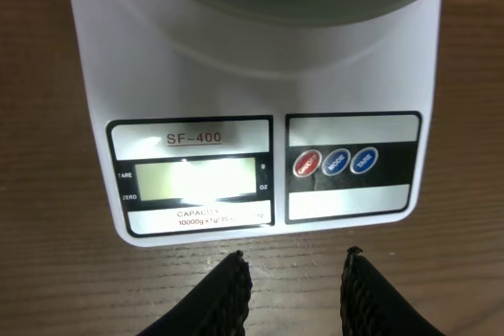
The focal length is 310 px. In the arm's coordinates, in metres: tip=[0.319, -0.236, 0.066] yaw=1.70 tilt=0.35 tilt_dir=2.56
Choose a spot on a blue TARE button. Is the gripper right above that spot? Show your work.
Blue TARE button: at (365, 158)
Spot straight below the gripper: (268, 210)
Gap right in the picture ≈ 0.047 m
Gap up in the picture ≈ 0.025 m
Picture right, in the arm's axes = (cos(yaw), sin(yaw)) = (cos(1.70), sin(1.70)) = (-0.129, 0.992)
Picture up, in the arm's axes = (-sin(yaw), cos(yaw)) = (-0.992, -0.129)
Move = gap right · picture right + gap up · picture up = 0.047 · (-0.129, 0.992) + 0.025 · (-0.992, -0.129) = (-0.031, 0.043) m
New position = tip + move = (0.319, -0.236) + (-0.031, 0.043) = (0.288, -0.193) m
Distance to move = √((-0.031)² + 0.043²) = 0.053 m
Lined up (within 0.02 m)? 0.053 ≥ 0.02, so no
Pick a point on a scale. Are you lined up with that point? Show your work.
Scale: at (261, 88)
Spot straight below the gripper: (268, 210)
Gap right in the picture ≈ -0.005 m
Gap up in the picture ≈ 0.057 m
Picture right, in the arm's axes = (cos(yaw), sin(yaw)) = (cos(1.70), sin(1.70)) = (-0.129, 0.992)
Picture up, in the arm's axes = (-sin(yaw), cos(yaw)) = (-0.992, -0.129)
Move = gap right · picture right + gap up · picture up = -0.005 · (-0.129, 0.992) + 0.057 · (-0.992, -0.129) = (-0.056, -0.012) m
New position = tip + move = (0.319, -0.236) + (-0.056, -0.012) = (0.263, -0.248) m
Distance to move = √((-0.056)² + (-0.012)²) = 0.057 m
Lined up (within 0.02 m)? 0.057 ≥ 0.02, so no
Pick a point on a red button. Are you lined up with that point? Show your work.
Red button: at (308, 163)
Spot straight below the gripper: (268, 210)
Gap right in the picture ≈ 0.018 m
Gap up in the picture ≈ 0.023 m
Picture right, in the arm's axes = (cos(yaw), sin(yaw)) = (cos(1.70), sin(1.70)) = (-0.129, 0.992)
Picture up, in the arm's axes = (-sin(yaw), cos(yaw)) = (-0.992, -0.129)
Move = gap right · picture right + gap up · picture up = 0.018 · (-0.129, 0.992) + 0.023 · (-0.992, -0.129) = (-0.025, 0.015) m
New position = tip + move = (0.319, -0.236) + (-0.025, 0.015) = (0.294, -0.221) m
Distance to move = √((-0.025)² + 0.015²) = 0.029 m
Lined up (within 0.02 m)? 0.029 ≥ 0.02, so no
